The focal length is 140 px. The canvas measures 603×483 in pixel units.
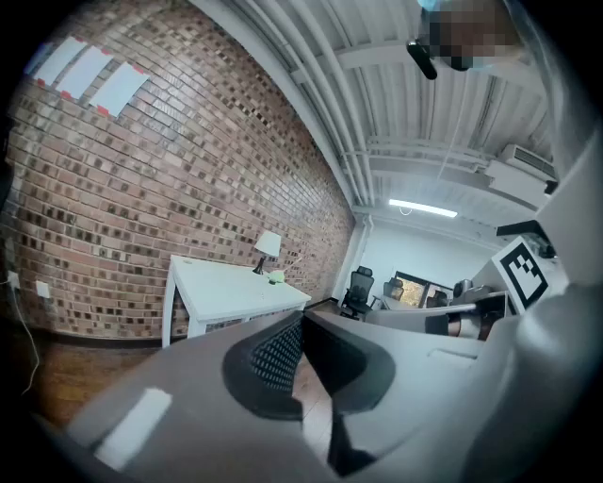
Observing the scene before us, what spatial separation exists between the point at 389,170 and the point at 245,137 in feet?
6.706

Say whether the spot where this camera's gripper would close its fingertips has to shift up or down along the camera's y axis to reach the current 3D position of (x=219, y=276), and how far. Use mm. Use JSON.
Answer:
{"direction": "down", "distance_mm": 149}

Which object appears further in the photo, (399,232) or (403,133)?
(399,232)

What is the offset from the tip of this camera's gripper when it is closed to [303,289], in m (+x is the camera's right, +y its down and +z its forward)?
(0.038, 0.723, 2.093)

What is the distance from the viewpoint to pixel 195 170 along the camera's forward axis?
68.7cm

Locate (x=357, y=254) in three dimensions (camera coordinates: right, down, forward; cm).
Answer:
(144.7, 34.6, 347.6)

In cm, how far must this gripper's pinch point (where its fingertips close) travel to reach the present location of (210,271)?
84.3

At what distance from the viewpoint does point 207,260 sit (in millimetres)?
899

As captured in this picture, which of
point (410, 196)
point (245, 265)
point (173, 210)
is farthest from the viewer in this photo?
point (410, 196)

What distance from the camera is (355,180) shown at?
238.3cm

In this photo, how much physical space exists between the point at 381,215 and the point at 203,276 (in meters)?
3.343

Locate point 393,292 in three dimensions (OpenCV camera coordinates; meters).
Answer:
(2.050, 1.160, 2.725)

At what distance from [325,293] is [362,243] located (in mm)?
1563

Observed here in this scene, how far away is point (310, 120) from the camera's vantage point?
52.72 inches

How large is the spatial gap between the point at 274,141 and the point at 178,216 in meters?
0.973

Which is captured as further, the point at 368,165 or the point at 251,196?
the point at 368,165

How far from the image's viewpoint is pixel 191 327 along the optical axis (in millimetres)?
387

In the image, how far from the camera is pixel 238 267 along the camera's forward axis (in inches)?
42.40

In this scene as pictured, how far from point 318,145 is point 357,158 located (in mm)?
677

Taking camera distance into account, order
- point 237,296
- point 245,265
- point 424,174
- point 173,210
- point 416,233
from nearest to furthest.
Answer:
point 237,296 < point 173,210 < point 245,265 < point 424,174 < point 416,233

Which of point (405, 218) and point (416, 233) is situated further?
point (416, 233)

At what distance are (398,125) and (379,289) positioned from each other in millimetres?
3352

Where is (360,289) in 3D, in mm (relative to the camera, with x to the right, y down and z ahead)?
(1178, 962, 2615)

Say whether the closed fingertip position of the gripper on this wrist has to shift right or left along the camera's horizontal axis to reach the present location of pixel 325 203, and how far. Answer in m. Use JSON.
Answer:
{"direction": "right", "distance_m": 0.368}

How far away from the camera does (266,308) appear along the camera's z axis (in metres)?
0.617

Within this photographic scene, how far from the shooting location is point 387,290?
2.803m

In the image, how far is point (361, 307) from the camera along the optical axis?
234.6 cm
